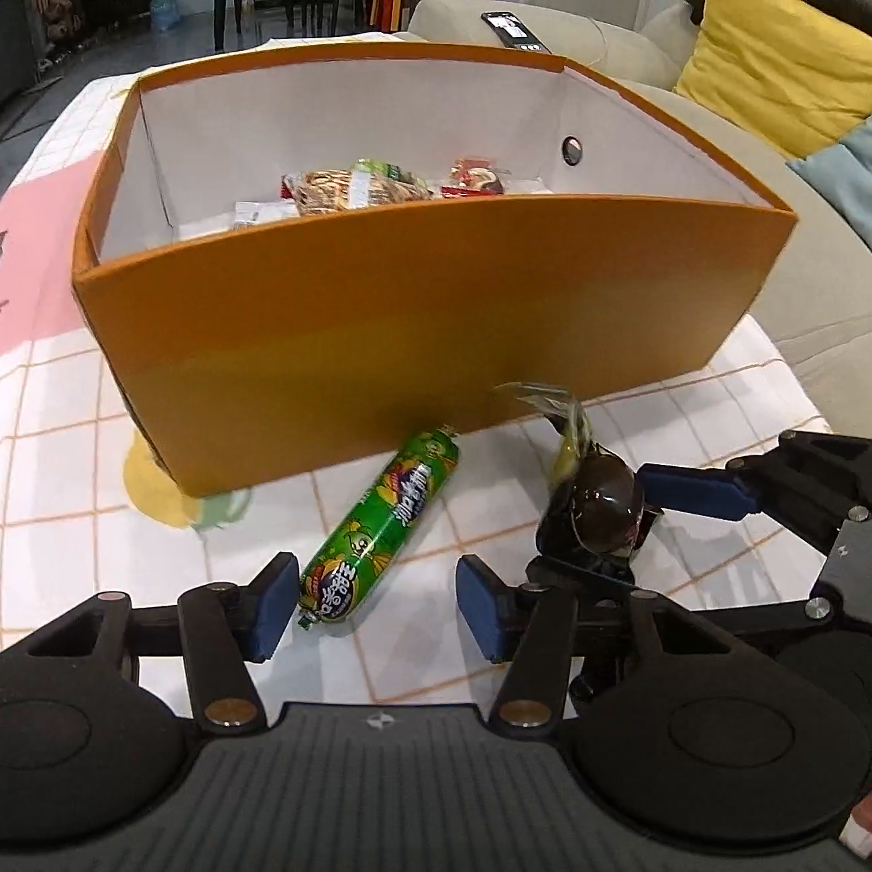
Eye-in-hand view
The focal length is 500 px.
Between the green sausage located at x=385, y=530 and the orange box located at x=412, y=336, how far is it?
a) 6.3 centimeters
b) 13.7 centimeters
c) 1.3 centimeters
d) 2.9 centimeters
a)
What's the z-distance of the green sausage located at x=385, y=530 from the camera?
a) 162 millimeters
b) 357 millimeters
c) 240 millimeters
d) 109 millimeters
a)
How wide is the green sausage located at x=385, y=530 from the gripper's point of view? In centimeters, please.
2.1 centimeters.
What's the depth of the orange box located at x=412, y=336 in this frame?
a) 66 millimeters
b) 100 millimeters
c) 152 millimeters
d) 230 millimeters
c)
